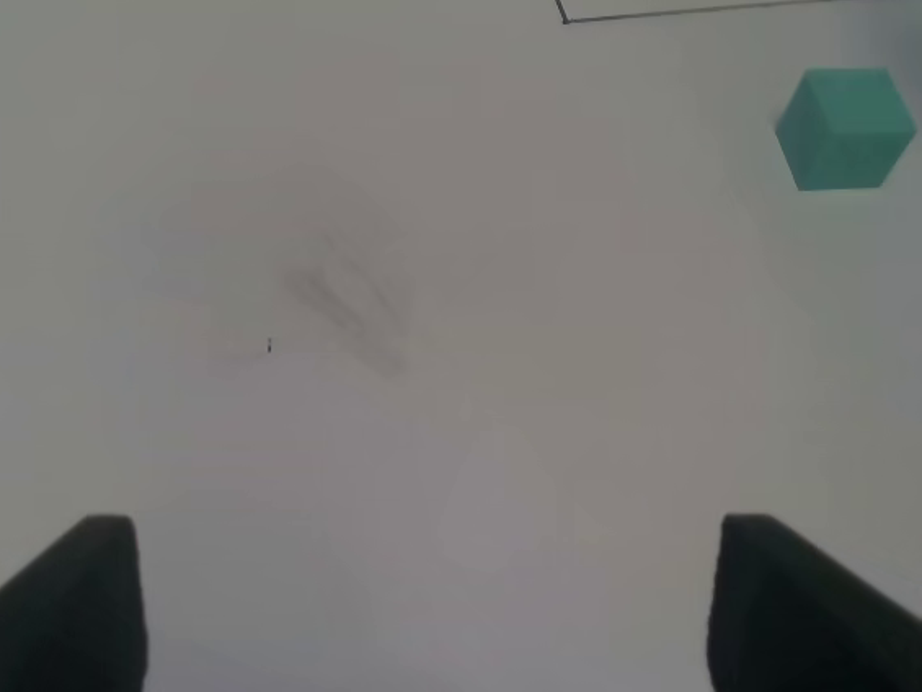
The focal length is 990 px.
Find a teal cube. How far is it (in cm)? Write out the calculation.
Pixel: (847, 128)
Opposite edges: (846, 69), (846, 188)
Span in the image = 188 - 69 = 119 px
True span ≈ 5.5 cm
Depth = focal length * true span / span in the image = 990 * 5.5 / 119 = 45.8 cm
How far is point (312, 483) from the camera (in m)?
0.374
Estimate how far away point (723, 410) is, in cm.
40.3
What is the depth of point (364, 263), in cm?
43.3
